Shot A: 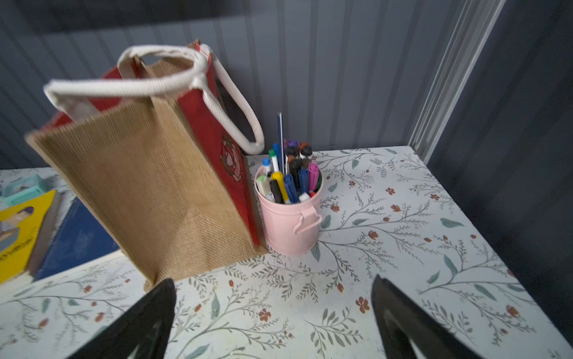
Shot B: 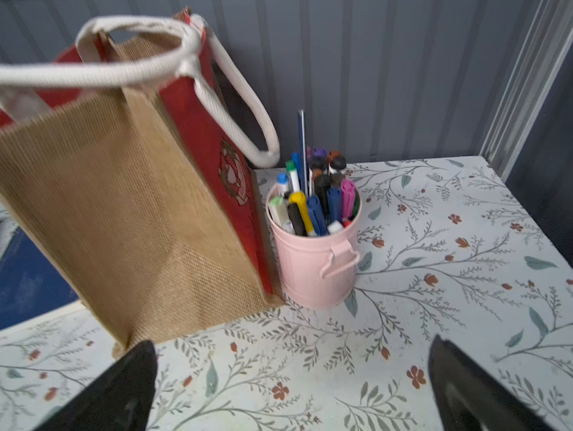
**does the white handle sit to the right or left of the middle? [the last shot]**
left

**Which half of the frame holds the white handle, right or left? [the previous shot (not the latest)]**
left

